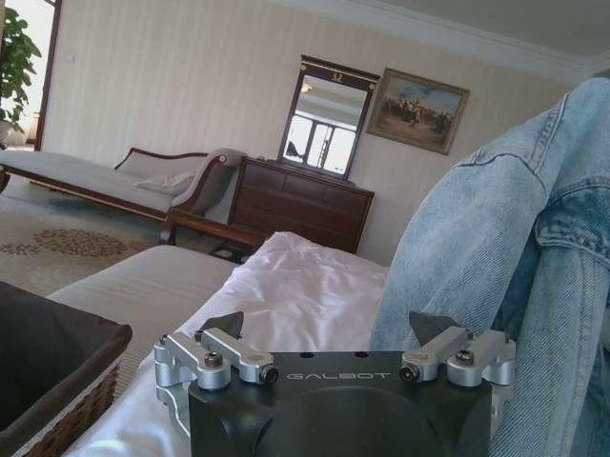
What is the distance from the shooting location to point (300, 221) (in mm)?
3134

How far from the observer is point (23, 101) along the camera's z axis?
14.486ft

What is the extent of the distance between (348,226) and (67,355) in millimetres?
2666

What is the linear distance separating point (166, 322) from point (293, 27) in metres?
3.067

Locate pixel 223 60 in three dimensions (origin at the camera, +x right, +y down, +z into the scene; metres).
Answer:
(-0.759, -1.559, 3.364)

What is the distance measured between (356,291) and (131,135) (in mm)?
3179

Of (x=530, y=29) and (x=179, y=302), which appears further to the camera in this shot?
(x=530, y=29)

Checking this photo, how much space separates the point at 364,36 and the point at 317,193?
4.808 ft

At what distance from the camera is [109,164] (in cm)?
357.4

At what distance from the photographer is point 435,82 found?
3300mm

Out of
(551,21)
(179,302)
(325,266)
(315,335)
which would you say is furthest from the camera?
(551,21)

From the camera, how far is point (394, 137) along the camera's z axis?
11.150 feet

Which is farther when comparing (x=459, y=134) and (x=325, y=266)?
(x=459, y=134)

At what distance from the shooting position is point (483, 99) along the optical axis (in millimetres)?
3303

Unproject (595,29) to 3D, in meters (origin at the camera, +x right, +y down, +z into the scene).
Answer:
(2.054, -1.468, 2.686)

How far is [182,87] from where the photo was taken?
11.232 feet

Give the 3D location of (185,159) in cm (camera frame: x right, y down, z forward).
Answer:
(-110.6, -67.2, 339.1)

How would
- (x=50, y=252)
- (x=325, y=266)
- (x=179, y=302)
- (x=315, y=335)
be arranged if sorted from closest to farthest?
(x=315, y=335) → (x=179, y=302) → (x=325, y=266) → (x=50, y=252)

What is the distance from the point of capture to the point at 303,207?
3.112 meters

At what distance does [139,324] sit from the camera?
977mm

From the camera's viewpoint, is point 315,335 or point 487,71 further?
point 487,71

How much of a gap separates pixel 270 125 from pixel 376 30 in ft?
4.026

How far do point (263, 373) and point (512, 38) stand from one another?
387.8cm
